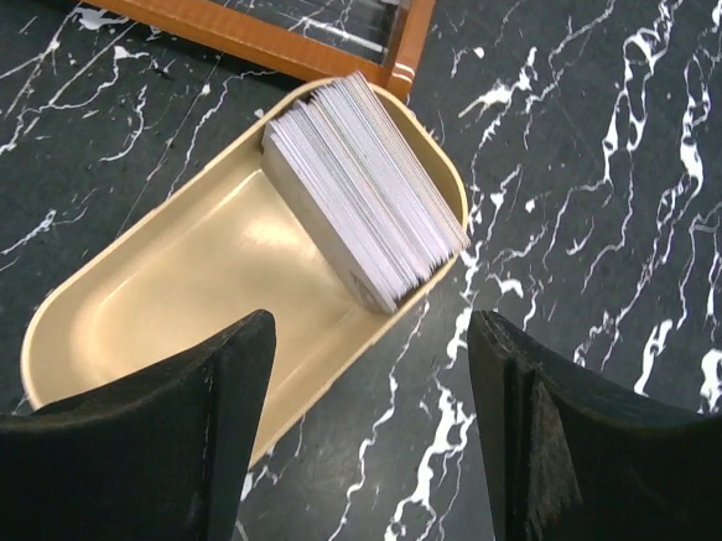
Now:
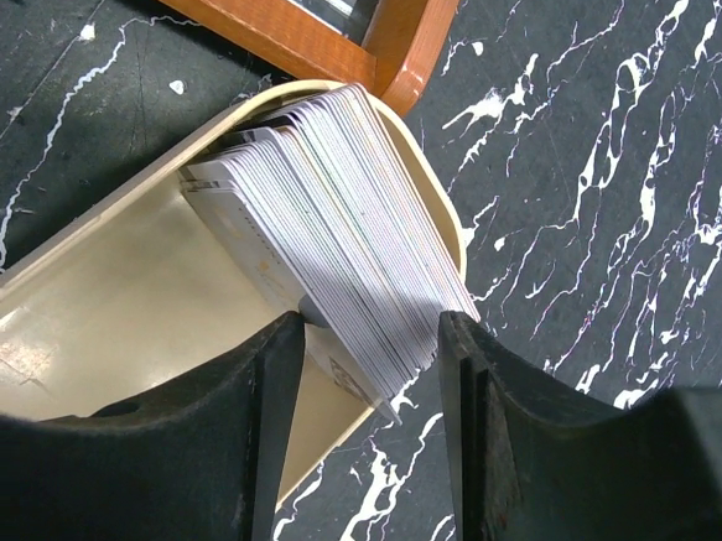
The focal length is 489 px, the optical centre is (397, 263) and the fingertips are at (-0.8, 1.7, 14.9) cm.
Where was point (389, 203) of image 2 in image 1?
[384, 148]
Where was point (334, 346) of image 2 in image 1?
[348, 258]
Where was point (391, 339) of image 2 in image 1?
[393, 250]
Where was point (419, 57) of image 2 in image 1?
[404, 54]
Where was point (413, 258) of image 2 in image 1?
[405, 187]
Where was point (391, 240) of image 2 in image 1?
[389, 175]
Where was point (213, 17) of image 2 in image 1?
[270, 59]
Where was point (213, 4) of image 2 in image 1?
[268, 51]
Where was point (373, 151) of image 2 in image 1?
[370, 112]
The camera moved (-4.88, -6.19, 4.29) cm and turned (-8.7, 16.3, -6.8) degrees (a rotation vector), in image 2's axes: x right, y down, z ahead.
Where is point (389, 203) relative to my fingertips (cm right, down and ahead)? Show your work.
Same point in image 1: (384, 148)
Lens distortion: small
Without the rotation = (384, 148) rotated by (8.7, -16.3, 6.8) degrees = (256, 49)
Parallax in y = 49 - 203 = -154 px
Pixels from centre = 49 - 263 = -214 px
Depth = (focal length × move down - pixels from centre × move ahead) / parallax = (489 × (-6.19) - (-214) × 4.29) / (-154) = (-3026.91 - (-918.06)) / (-154) = -2108.85 / (-154) = 13.7 cm
Right of the camera = (x - centre x) × depth / focal length = (389 - 397) × 13.7 / 489 = -0.2 cm
Down from the camera = (y - centre y) × depth / focal length = (203 - 263) × 13.7 / 489 = -1.7 cm
Offset = (right, down, depth) - fingertips = (-0.2, -1.7, 13.7) - (-0.8, 1.7, 14.9) = (0.6, -3.4, -1.2) cm
Between the fingers? no
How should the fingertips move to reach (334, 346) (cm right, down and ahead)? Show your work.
Same point in image 1: (348, 258)
Lens distortion: small
Without the rotation = (348, 258) rotated by (8.7, -16.3, 6.8) degrees = (203, 164)
Parallax in y = 164 - 346 = -182 px
Pixels from centre = 164 - 263 = -99 px
Depth = (focal length × move down - pixels from centre × move ahead) / parallax = (489 × (-6.19) - (-99) × 4.29) / (-182) = (-3026.91 - (-424.71)) / (-182) = -2602.2 / (-182) = 14.3 cm
Right of the camera = (x - centre x) × depth / focal length = (334 - 397) × 14.3 / 489 = -1.8 cm
Down from the camera = (y - centre y) × depth / focal length = (346 - 263) × 14.3 / 489 = 2.4 cm
Offset = (right, down, depth) - fingertips = (-1.8, 2.4, 14.3) - (-0.8, 1.7, 14.9) = (-1.0, 0.7, -0.6) cm
Between the fingers? yes
